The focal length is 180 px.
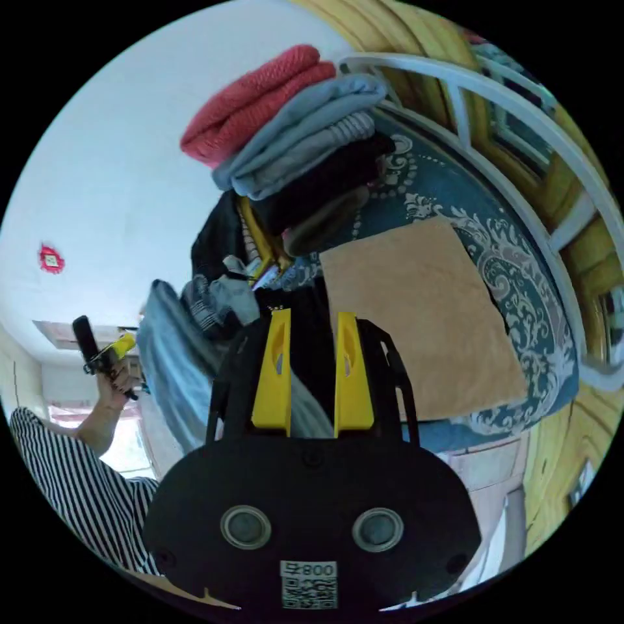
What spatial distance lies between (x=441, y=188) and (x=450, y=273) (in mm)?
239

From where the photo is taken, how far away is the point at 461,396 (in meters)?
0.269

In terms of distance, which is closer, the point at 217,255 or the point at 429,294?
the point at 429,294

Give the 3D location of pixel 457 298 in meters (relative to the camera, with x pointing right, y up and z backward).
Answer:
(0.273, 0.035, -0.290)

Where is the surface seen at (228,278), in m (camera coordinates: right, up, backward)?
(-0.195, 0.086, -0.382)

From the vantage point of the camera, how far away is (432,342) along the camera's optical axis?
0.312 m

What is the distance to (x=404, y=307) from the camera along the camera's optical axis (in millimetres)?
343

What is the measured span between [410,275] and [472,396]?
0.909 feet

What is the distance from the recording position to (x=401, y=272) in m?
0.349

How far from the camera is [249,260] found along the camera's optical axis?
530 millimetres

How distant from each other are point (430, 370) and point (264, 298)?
0.430 meters

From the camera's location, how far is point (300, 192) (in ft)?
1.165

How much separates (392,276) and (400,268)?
25 millimetres

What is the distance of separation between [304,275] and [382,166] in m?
0.415

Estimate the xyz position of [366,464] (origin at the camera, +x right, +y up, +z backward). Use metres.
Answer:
(0.015, -0.044, -0.043)

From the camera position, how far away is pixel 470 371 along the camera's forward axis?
0.267m

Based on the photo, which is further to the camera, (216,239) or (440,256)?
(216,239)

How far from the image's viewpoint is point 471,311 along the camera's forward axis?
274mm

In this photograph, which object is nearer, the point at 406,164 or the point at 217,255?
the point at 406,164

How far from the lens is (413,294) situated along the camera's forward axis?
1.101 feet

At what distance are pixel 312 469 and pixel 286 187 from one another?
1.462 ft
